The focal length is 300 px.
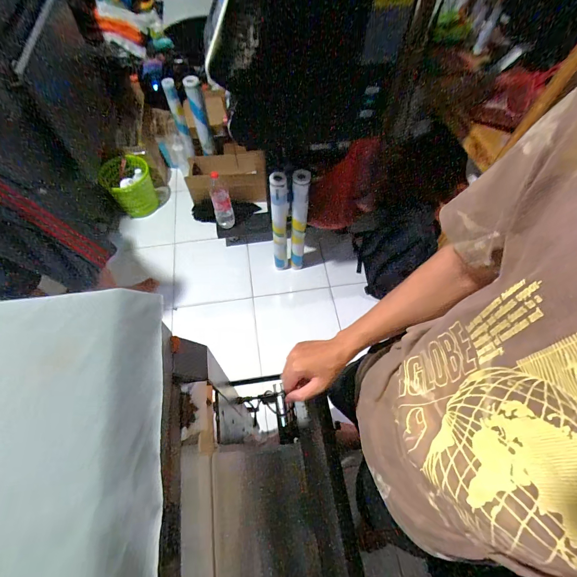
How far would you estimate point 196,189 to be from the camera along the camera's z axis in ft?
5.430

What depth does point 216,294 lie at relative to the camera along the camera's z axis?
1.524m

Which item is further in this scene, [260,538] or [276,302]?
[276,302]

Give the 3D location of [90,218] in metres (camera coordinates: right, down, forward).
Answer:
(-0.991, -0.348, 1.519)

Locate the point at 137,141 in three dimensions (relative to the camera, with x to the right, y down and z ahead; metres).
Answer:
(-0.775, -0.756, 1.561)

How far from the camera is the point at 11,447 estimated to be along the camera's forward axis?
22.9cm

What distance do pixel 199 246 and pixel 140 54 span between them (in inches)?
39.08

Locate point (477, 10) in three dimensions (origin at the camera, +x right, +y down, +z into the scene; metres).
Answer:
(0.756, -1.112, 1.213)

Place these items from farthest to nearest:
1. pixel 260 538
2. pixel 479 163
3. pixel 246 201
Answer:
pixel 246 201, pixel 479 163, pixel 260 538

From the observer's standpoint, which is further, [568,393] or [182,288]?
[182,288]

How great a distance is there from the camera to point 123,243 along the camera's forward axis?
1526 mm

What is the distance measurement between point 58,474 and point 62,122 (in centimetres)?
149.0

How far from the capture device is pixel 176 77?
5.498ft

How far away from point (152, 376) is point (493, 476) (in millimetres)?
317

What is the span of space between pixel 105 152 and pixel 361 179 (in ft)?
3.959

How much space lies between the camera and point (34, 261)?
0.955 m

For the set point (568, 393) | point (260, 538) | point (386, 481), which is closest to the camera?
point (568, 393)

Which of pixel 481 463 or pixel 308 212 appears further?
pixel 308 212

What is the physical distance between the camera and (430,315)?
0.468 meters

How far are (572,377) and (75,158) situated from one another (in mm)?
1700

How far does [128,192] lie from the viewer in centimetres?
153.4

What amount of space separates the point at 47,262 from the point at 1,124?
0.565m

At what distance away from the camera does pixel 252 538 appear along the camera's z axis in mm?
707
